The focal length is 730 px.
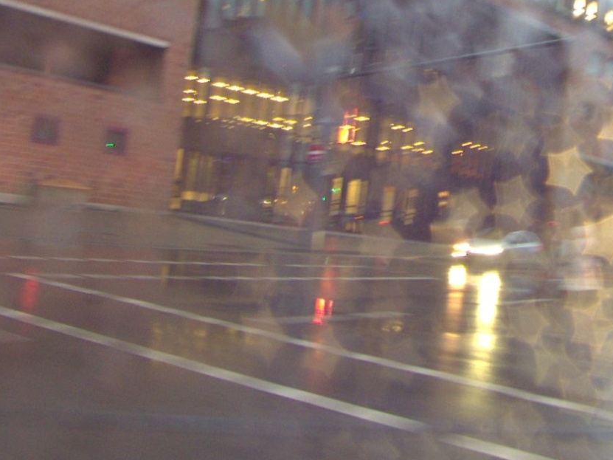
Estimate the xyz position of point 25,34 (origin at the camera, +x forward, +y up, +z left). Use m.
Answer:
(30.02, 7.36, 10.75)

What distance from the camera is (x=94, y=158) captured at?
27940 millimetres

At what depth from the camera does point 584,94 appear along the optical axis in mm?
43701

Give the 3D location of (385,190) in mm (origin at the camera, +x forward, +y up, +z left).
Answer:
(31980, 1685, -3540)

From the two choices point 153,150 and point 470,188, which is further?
point 470,188

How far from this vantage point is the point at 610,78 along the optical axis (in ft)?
158

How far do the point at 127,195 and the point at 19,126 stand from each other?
433cm

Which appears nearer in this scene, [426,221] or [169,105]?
[169,105]

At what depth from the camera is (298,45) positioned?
30433mm

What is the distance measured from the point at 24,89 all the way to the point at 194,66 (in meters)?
6.55

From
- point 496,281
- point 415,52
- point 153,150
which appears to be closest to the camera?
point 496,281

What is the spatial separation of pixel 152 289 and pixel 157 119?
638cm

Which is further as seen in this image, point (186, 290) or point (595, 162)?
point (595, 162)

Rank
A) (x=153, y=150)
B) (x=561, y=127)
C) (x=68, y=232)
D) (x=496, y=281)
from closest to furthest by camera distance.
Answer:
(x=68, y=232) → (x=496, y=281) → (x=153, y=150) → (x=561, y=127)

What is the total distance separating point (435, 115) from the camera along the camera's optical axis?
32.9 metres

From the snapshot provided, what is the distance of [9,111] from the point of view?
86.2 feet

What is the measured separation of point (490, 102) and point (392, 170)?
6.17 m

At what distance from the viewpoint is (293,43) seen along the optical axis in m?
30.2

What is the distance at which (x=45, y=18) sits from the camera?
87.0 feet

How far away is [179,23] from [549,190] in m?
25.1

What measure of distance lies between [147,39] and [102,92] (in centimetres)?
260

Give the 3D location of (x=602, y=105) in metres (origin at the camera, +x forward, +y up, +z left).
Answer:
(44.89, 7.74, -19.21)

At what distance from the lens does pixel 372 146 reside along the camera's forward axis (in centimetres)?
3220
